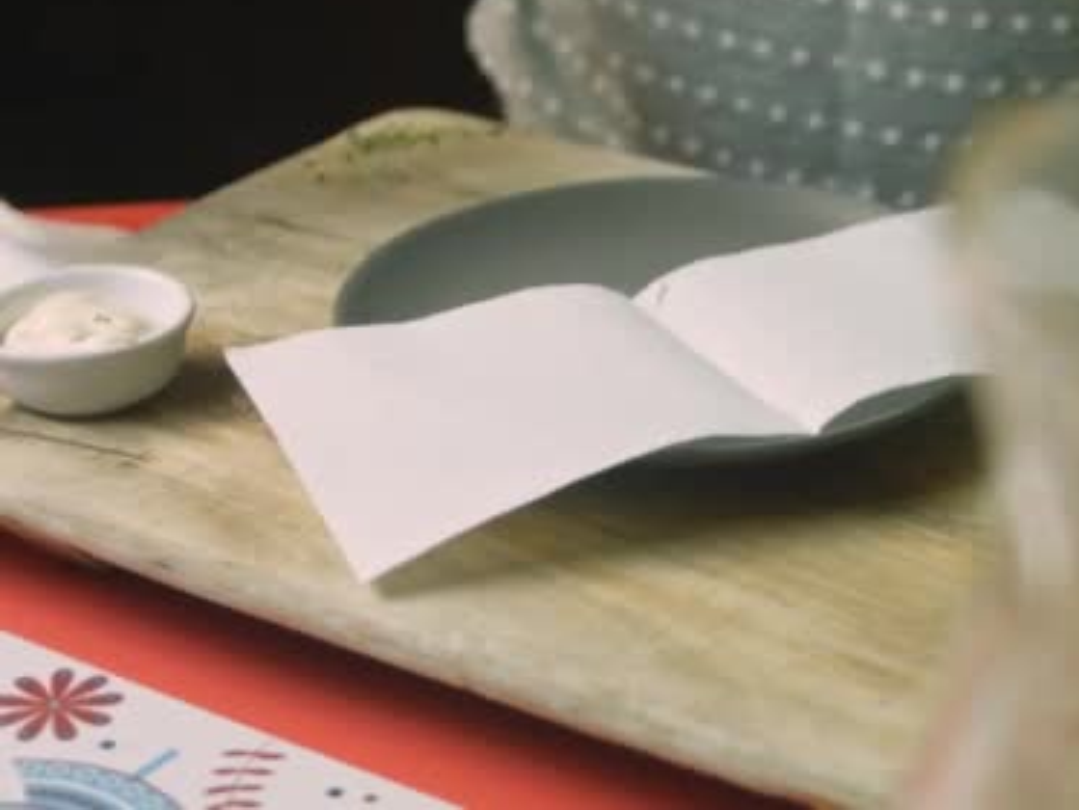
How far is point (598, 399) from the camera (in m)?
1.39
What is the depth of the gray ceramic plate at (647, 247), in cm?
151.3
